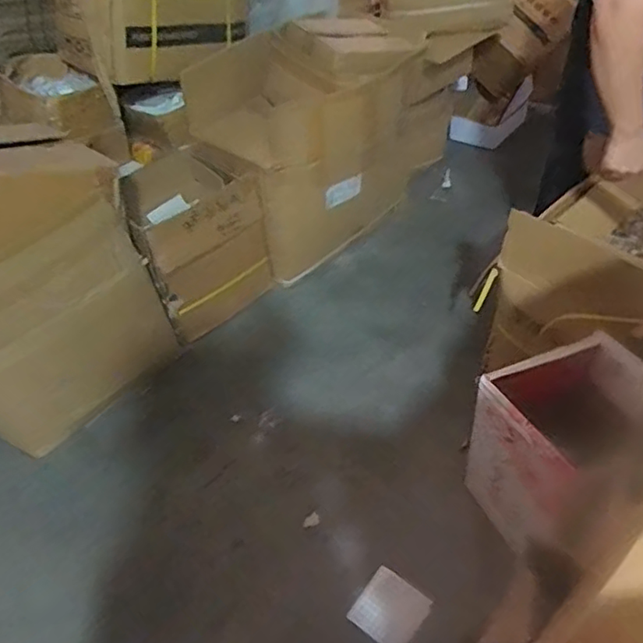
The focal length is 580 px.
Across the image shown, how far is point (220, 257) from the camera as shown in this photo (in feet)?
5.17

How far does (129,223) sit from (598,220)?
112.1cm

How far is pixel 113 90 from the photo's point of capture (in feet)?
4.97

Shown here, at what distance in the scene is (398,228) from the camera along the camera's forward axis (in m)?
1.97

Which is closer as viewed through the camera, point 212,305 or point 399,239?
point 212,305

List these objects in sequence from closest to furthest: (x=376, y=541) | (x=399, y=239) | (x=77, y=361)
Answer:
1. (x=376, y=541)
2. (x=77, y=361)
3. (x=399, y=239)

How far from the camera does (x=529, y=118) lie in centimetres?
226.9

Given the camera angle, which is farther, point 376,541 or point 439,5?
point 439,5

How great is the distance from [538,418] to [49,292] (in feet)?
3.47

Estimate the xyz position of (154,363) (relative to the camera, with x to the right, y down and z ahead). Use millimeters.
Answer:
(-447, 113, 1543)

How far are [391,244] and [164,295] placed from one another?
77.6 centimetres

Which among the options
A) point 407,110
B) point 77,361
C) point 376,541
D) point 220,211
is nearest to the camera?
point 376,541

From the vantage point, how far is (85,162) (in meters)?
1.22

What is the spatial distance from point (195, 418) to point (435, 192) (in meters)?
1.20

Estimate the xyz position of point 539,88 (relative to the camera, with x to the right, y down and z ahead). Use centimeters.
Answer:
(83.3, -89.0, 221.0)

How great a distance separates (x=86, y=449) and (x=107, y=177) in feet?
2.17

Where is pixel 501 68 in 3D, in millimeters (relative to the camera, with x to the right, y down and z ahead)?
(666, -934, 2138)

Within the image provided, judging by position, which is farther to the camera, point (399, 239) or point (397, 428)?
point (399, 239)

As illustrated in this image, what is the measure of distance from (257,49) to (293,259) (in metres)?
0.62

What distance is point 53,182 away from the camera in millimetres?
1144

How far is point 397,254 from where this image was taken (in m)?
1.87

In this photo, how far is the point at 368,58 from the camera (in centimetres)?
145.5

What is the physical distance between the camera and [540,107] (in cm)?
224.0
